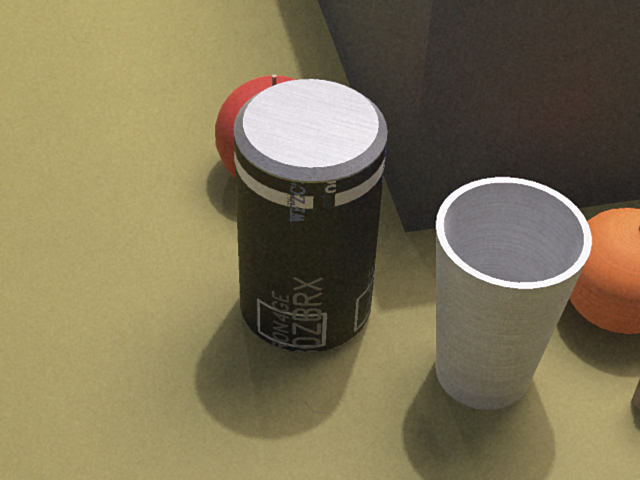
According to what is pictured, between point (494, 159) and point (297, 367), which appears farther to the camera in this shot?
point (494, 159)

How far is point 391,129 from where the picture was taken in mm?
601

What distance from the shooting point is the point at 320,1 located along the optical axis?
743 millimetres

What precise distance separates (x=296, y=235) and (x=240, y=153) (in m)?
0.043

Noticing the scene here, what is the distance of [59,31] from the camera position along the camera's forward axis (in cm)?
72.0

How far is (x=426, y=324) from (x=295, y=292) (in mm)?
85

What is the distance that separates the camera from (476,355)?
0.491 m

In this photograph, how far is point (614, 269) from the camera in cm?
52.2

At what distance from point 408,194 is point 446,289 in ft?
0.387

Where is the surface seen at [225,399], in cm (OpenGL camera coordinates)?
(-4.4, -7.5, -52.4)

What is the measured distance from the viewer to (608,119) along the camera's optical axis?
0.575 metres

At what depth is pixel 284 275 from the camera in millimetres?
501

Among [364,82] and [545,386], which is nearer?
[545,386]

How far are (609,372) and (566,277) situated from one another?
0.360 ft

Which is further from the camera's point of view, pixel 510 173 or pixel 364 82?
pixel 364 82

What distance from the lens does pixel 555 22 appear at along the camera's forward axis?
0.521 metres

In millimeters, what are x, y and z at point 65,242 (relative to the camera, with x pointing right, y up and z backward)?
(-135, -1, -591)
